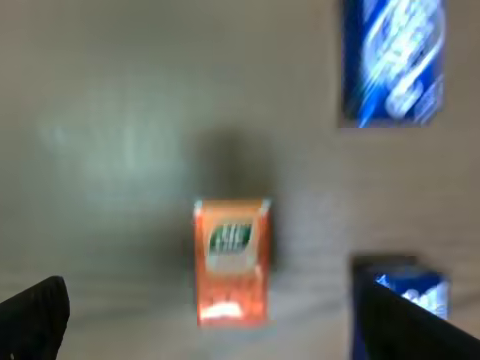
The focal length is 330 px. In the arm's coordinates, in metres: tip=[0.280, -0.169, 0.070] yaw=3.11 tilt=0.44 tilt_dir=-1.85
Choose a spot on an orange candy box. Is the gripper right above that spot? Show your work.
Orange candy box: pixel (232, 262)
Going straight down, the gripper lands at: (200, 249)
Gap right in the picture ≈ 0.015 m
Gap up in the picture ≈ -0.007 m
Picture right, in the arm's axes = (cos(yaw), sin(yaw)) = (cos(3.11), sin(3.11)) = (-1.000, 0.032)
Picture up, in the arm's axes = (-sin(yaw), cos(yaw)) = (-0.032, -1.000)
Move = gap right · picture right + gap up · picture up = 0.015 · (-1.000, 0.032) + (-0.007) · (-0.032, -1.000) = (-0.015, 0.007) m
Target = tip + move = (0.280, -0.169) + (-0.015, 0.007) = (0.265, -0.162) m
Length of the move = √((-0.015)² + 0.007²) = 0.017 m
Lined up (within 0.02 m)? 0.017 < 0.02, so yes
